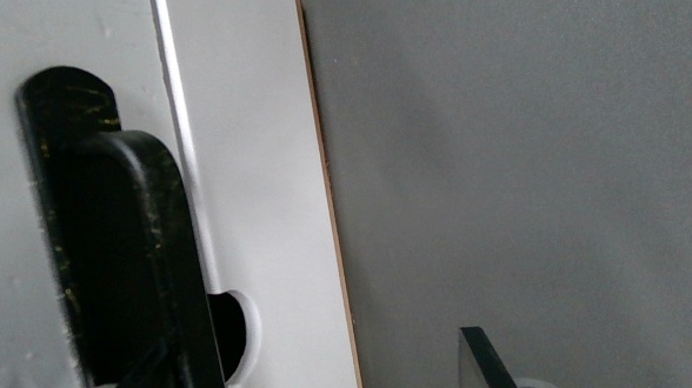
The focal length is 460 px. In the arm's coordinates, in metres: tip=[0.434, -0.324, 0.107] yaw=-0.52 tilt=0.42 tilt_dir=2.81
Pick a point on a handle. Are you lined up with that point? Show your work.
Handle: pixel (100, 240)
Spot straight below the gripper: (418, 261)
Error right in the image ≈ -0.049 m
Error up in the image ≈ 0.051 m
Image right, in the arm's axes = (cos(yaw), sin(yaw)) = (cos(-0.52), sin(-0.52)) = (0.868, -0.497)
Image up, in the arm's axes = (-sin(yaw), cos(yaw)) = (0.497, 0.868)
Move = error right * image right + error up * image up = -0.049 * (0.868, -0.497) + 0.051 * (0.497, 0.868) = (-0.017, 0.069) m
Goal = tip + move = (0.434, -0.324) + (-0.017, 0.069) = (0.417, -0.255) m
Length of the move = sqrt((-0.017)^2 + 0.069^2) = 0.071 m
Lined up (within 0.02 m)? 0.071 >= 0.02, so no
